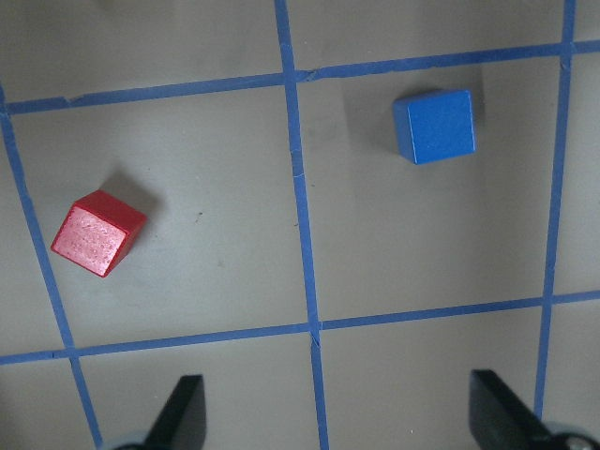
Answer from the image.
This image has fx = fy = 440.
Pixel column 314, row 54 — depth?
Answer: 36.6 centimetres
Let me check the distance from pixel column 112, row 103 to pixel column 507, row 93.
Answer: 34.2 centimetres
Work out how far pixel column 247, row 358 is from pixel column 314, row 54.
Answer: 30.0 centimetres
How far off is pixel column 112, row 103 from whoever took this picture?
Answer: 37.2 centimetres
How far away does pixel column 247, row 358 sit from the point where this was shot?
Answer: 45.0 centimetres
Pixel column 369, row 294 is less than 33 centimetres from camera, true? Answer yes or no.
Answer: No
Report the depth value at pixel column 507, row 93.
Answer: 38.0 centimetres
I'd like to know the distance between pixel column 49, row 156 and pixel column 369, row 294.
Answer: 32.2 centimetres
